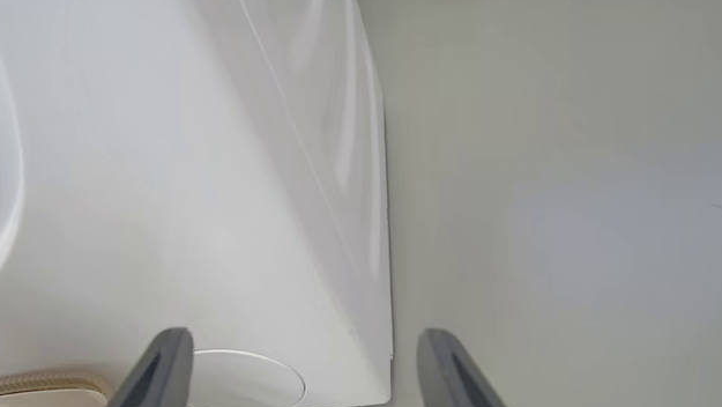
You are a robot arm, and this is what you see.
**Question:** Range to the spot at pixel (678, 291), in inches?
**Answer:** 18 inches

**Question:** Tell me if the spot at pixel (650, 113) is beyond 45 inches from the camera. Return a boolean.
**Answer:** False

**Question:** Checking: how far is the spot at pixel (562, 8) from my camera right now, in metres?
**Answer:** 0.73 metres

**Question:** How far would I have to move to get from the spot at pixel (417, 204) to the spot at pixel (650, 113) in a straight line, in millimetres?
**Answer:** 235 millimetres

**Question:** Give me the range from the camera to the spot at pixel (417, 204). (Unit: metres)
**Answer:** 0.59 metres

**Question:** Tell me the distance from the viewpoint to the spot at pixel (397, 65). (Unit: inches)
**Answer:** 30 inches

